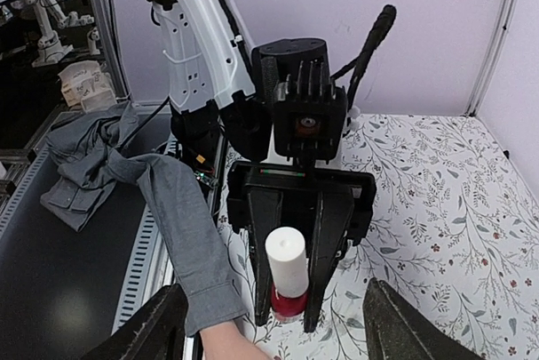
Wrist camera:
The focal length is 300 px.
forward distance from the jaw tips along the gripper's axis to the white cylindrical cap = 0.8 inches
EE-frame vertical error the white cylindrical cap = 0.3 inches up
